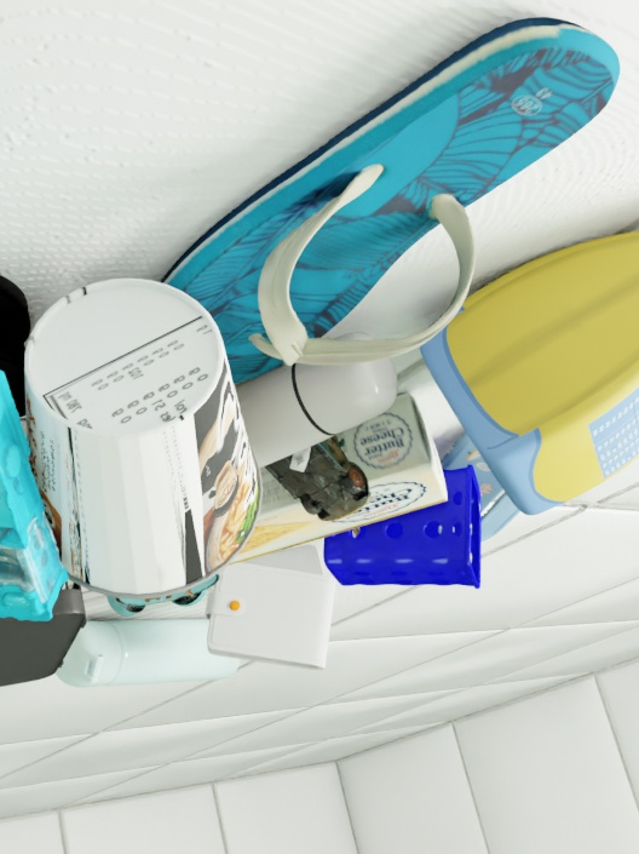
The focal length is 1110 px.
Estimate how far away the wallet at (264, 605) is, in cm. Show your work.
Edge pixels: (208, 605), (334, 605)
Actual size across the view ≈ 11.9 cm
Size in the image = 334 - 208 = 126 px
Distance from the camera = focal length * actual size / size in the image = 1110 * 11.9 / 126 = 104.8 cm
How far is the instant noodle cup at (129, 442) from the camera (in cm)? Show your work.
Edge pixels: (94, 283), (177, 599)
Actual size across the view ≈ 15.7 cm
Size in the image = sqrt((177 - 94)^2 + (599 - 283)^2) = 327 px
Distance from the camera = focal length * actual size / size in the image = 1110 * 15.7 / 327 = 53.3 cm
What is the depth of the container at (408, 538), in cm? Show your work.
Edge pixels: (323, 540), (481, 540)
Actual size across the view ≈ 12.5 cm
Size in the image = 481 - 323 = 158 px
Distance from the camera = focal length * actual size / size in the image = 1110 * 12.5 / 158 = 87.8 cm
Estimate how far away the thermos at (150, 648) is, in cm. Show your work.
Edge pixels: (57, 670), (245, 662)
Actual size across the view ≈ 19.3 cm
Size in the image = sqrt((245 - 57)^2 + (670 - 662)^2) = 188 px
Distance from the camera = focal length * actual size / size in the image = 1110 * 19.3 / 188 = 114.0 cm
